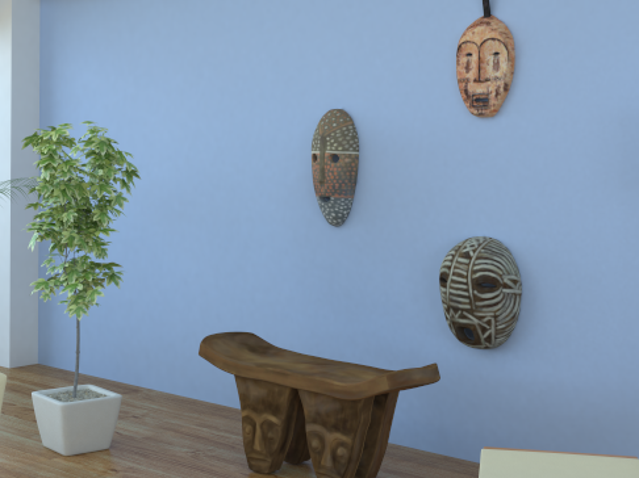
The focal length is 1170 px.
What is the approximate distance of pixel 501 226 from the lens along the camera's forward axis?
4.81 meters

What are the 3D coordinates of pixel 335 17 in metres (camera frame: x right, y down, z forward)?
(0.08, -1.01, 5.29)

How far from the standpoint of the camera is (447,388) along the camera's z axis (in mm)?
5031

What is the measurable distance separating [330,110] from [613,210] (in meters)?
1.41

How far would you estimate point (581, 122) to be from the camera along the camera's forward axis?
14.9 ft

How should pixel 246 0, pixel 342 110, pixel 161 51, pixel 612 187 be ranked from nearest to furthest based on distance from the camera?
pixel 612 187
pixel 342 110
pixel 246 0
pixel 161 51

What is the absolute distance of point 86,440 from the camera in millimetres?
4945

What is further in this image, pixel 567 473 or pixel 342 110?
pixel 342 110

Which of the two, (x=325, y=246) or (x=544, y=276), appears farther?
(x=325, y=246)

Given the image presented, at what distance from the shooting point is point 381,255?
5207 millimetres

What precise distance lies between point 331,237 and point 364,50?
868mm

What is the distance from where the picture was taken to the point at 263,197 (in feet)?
18.5

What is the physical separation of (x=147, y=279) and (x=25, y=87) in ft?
4.68

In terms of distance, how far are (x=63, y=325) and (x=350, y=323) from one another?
6.92ft

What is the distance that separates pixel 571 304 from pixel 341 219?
1161mm

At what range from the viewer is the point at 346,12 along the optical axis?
5250 millimetres

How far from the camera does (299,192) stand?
5.49 meters

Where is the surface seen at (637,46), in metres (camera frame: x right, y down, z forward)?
(1.18, -0.72, 4.38)

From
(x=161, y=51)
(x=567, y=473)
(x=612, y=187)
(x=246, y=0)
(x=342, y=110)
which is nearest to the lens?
(x=567, y=473)

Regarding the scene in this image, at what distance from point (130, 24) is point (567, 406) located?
308 cm

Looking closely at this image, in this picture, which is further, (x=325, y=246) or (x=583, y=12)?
(x=325, y=246)

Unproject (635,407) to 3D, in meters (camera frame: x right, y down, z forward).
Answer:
(1.18, 0.63, 4.49)

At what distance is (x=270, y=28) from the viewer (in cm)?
555
